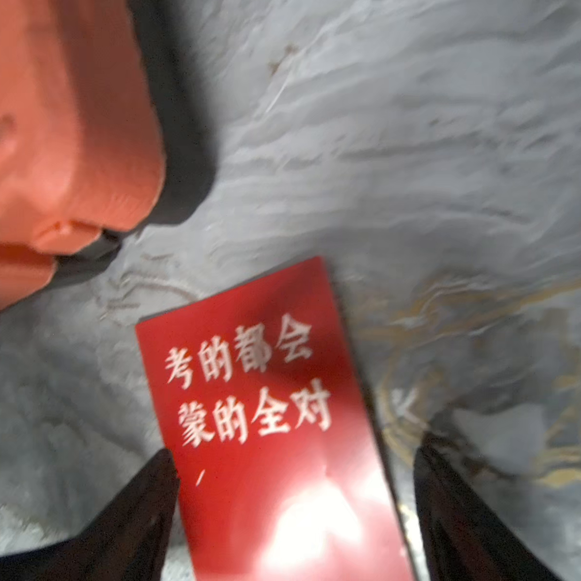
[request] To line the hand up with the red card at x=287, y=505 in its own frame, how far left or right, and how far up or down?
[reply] left by 0.4 centimeters, down by 3.0 centimeters
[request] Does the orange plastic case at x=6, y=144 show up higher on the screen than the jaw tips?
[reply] yes
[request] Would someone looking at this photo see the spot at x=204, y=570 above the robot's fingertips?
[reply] no
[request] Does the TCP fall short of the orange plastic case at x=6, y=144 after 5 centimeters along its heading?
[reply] no
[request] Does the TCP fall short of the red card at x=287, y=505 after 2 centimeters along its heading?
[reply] no
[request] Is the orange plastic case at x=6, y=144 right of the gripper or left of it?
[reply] left
